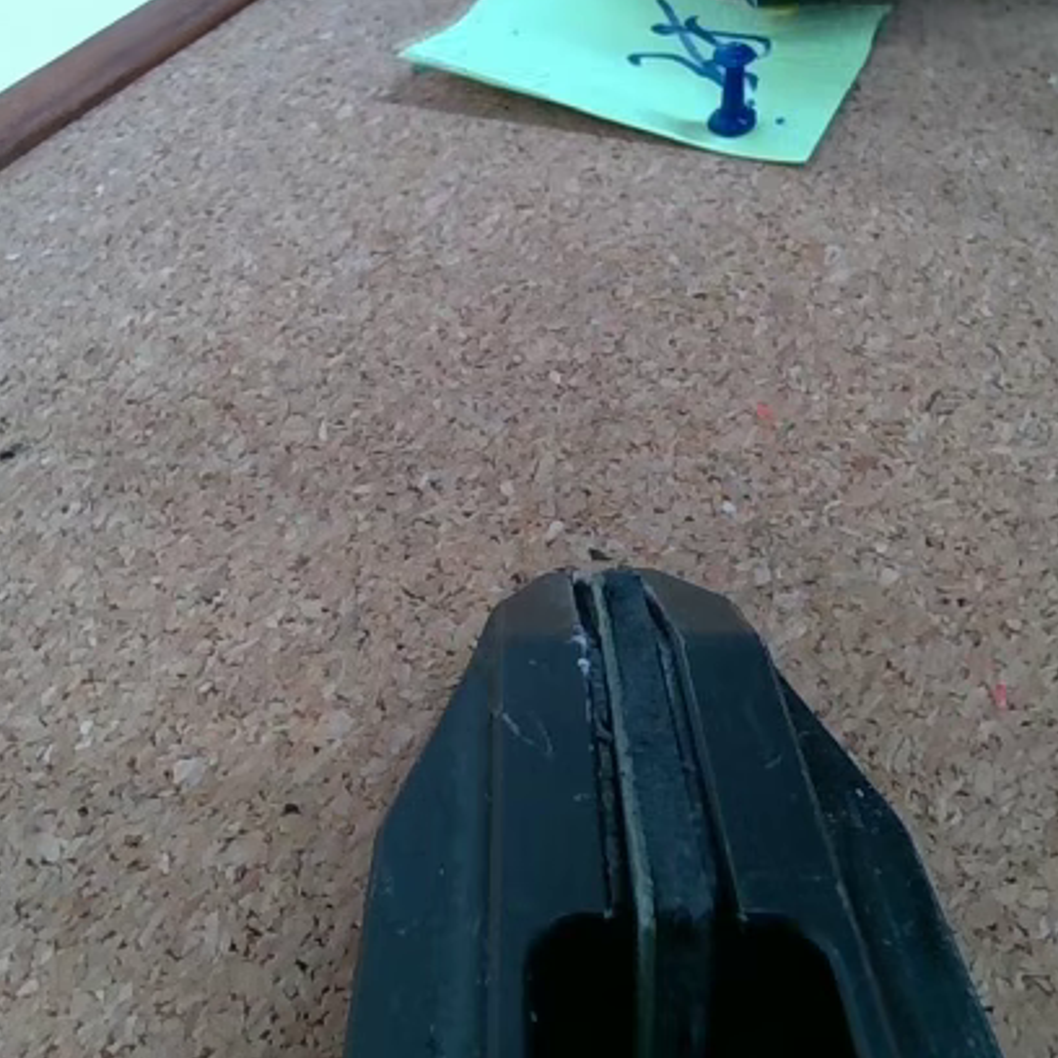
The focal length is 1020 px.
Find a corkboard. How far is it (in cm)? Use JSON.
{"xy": [107, 525], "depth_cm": 12.6}
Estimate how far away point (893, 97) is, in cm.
17.3
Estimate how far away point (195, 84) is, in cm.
19.5
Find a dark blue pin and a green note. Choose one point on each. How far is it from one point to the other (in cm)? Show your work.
Dark blue pin: pixel (735, 115), depth ≈ 16.9 cm
Green note: pixel (608, 45), depth ≈ 19.0 cm
Gap across the image ≈ 2.9 cm
Depth gap = 19.0 - 16.9 = 2.1 cm
Distance = sqrt(gap across the image^2 + depth gap^2) = sqrt(2.9^2 + 2.1^2) = 3.6 cm
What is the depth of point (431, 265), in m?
0.154
